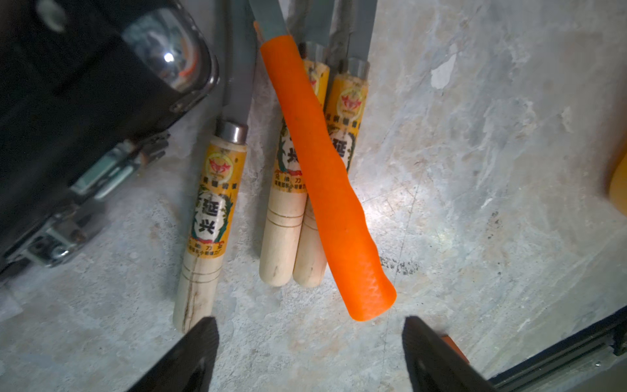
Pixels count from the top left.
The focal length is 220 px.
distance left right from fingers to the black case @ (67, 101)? Roughly 7 cm to the left.
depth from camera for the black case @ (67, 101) It's about 6 cm away.
